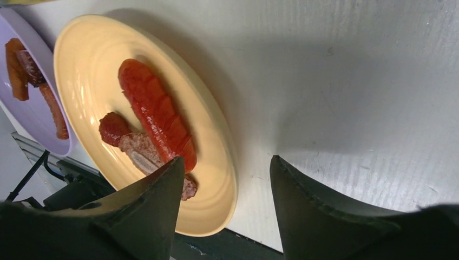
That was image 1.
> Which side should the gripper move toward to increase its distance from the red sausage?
right
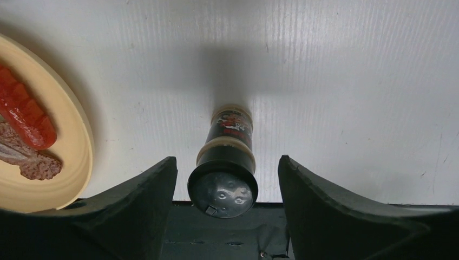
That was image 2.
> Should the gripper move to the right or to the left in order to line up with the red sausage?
left
